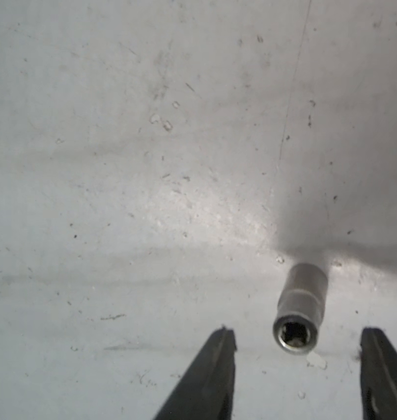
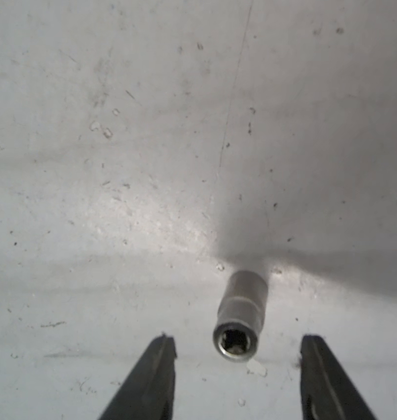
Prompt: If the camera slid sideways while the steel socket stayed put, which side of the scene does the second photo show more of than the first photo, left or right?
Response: right

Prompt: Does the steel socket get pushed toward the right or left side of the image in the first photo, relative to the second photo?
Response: right

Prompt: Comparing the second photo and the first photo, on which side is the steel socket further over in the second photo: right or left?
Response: left

